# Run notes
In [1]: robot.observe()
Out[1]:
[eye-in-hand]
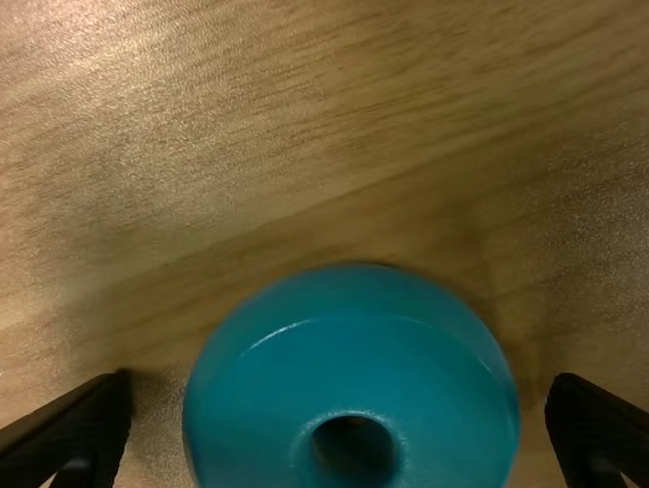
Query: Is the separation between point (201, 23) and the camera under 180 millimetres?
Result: Yes.
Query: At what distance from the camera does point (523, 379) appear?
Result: Roughly 97 millimetres.
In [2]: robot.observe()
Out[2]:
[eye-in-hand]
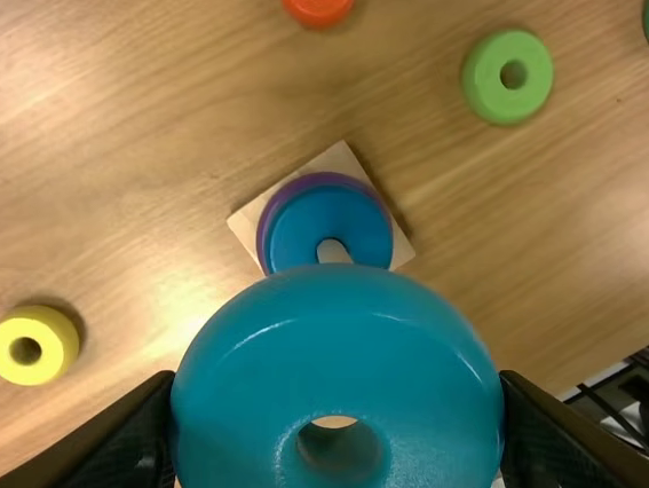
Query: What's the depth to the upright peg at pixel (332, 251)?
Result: Roughly 224 millimetres.
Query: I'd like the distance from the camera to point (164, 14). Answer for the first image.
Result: Roughly 76 millimetres.
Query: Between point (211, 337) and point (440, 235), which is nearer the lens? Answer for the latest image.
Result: Point (211, 337).
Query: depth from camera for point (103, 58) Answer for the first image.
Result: Roughly 77 millimetres.
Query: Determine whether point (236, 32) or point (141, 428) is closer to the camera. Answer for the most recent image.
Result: Point (141, 428).
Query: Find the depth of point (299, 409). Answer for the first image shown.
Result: Roughly 72 millimetres.
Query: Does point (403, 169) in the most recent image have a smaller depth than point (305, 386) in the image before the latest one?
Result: No.
